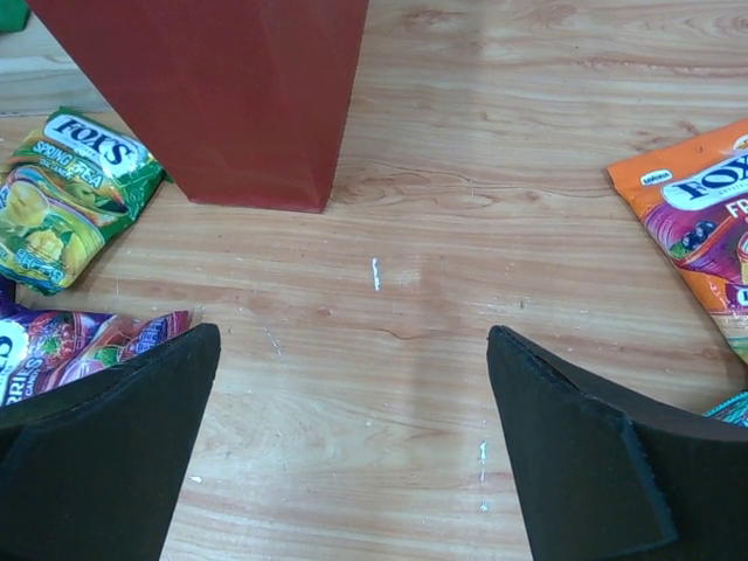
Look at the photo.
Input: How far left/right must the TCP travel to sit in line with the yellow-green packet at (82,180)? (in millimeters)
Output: 226mm left, more or less.
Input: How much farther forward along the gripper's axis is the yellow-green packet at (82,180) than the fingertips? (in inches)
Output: Something like 8.4in.
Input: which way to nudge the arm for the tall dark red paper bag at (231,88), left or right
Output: Going by the photo, left.
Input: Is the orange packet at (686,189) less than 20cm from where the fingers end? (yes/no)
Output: no
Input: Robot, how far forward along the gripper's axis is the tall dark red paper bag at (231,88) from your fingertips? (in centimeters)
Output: About 14.6cm.
